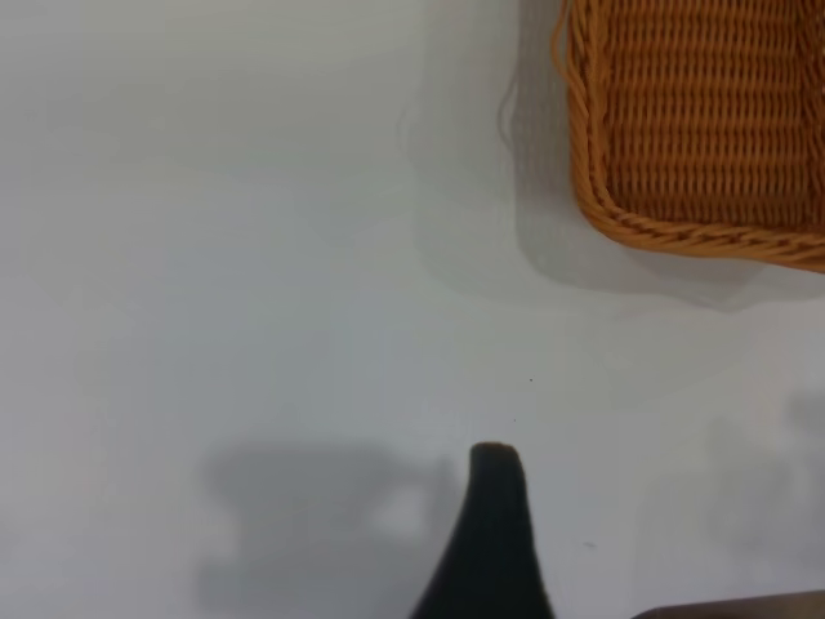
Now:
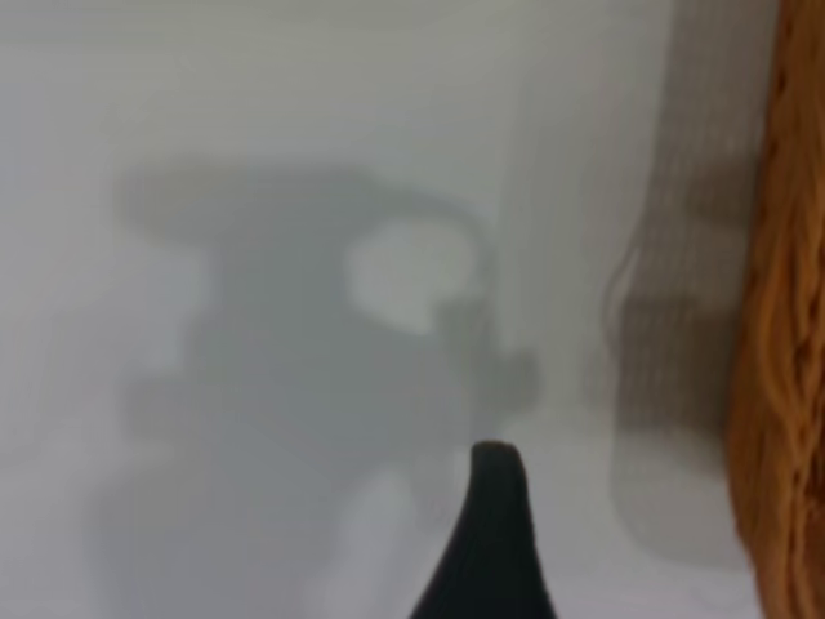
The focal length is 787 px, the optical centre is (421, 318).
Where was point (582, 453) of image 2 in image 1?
[493, 214]
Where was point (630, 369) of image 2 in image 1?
[521, 159]
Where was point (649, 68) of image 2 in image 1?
out of view
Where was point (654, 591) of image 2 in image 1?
[555, 307]
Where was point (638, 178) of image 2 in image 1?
[513, 39]
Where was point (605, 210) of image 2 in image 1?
[492, 60]
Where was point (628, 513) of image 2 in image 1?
[530, 254]
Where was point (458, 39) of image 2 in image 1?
out of view
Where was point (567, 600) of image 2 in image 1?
[492, 314]
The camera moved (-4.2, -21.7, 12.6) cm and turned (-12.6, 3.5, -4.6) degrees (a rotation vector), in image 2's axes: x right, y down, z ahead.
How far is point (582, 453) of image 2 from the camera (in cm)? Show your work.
In image 1: (493, 214)
Lens distortion: small
With the camera's turn undone = (493, 214) rotated by (12.6, -3.5, 4.6) degrees = (463, 35)
Disparity in y = 35 - 453 = -418 px
Pixels from centre = 35 - 318 = -283 px
Depth = (focal length × move down - pixels from centre × move ahead) / disparity = (787 × (-21.7) - (-283) × 12.6) / (-418) = (-17077.9 - (-3565.8)) / (-418) = -13512.1 / (-418) = 32.3 cm
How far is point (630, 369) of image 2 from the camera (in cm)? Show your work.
In image 1: (521, 159)
Lens distortion: small
With the camera's turn undone = (521, 159) rotated by (12.6, -3.5, 4.6) degrees = (498, -23)
Disparity in y = -23 - 369 = -392 px
Pixels from centre = -23 - 318 = -341 px
Depth = (focal length × move down - pixels from centre × move ahead) / disparity = (787 × (-21.7) - (-341) × 12.6) / (-392) = (-17077.9 - (-4296.6)) / (-392) = -12781.3 / (-392) = 32.6 cm
